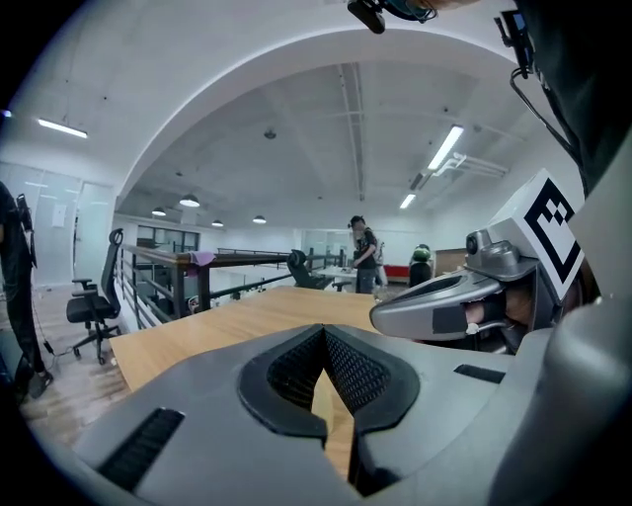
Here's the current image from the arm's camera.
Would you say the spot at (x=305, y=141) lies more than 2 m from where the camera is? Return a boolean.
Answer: true
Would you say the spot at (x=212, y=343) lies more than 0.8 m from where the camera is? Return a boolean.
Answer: false
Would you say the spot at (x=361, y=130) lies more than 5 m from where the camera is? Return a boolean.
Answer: false
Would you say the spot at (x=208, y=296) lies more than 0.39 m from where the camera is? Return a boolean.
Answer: true
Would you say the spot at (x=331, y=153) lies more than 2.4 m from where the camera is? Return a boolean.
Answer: true
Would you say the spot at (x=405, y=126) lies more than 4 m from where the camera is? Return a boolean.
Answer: false
